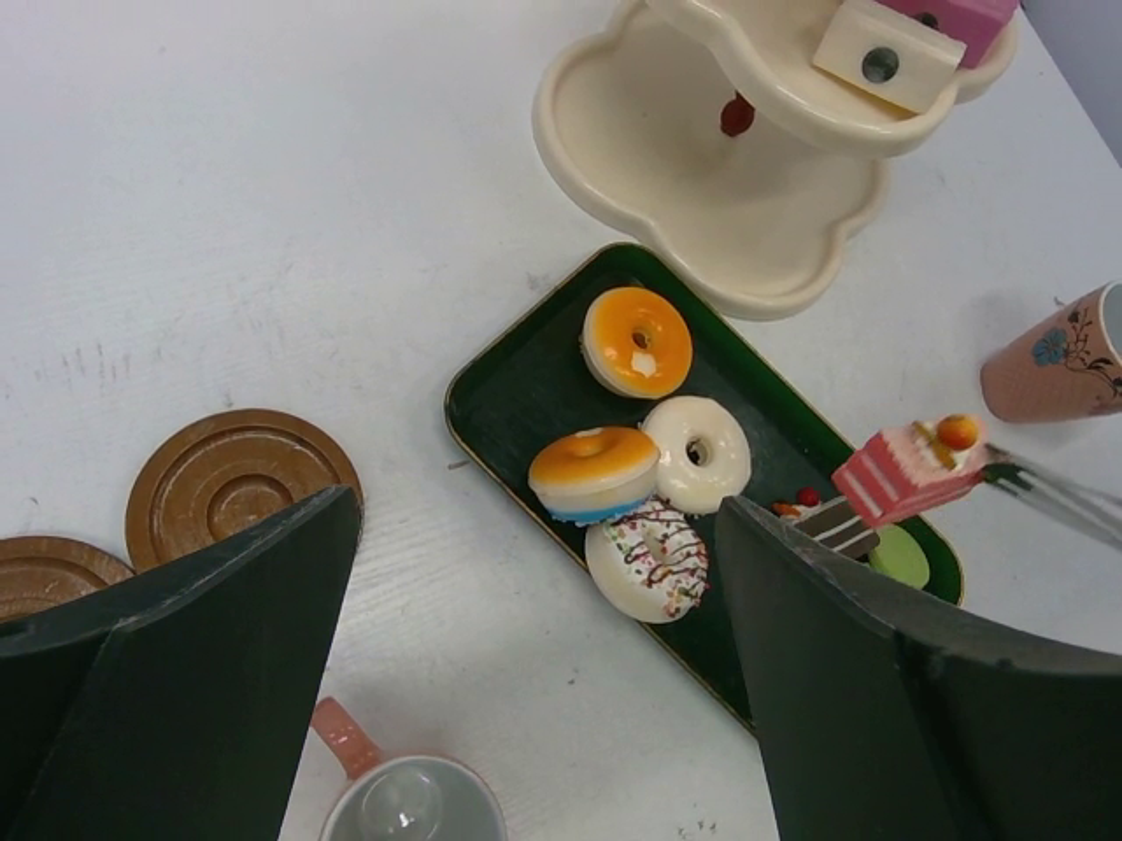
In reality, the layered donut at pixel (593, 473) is 2.5 inches wide.
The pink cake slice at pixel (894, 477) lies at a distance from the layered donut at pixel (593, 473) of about 5.3 inches.
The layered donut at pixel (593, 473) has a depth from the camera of 13.4 inches.
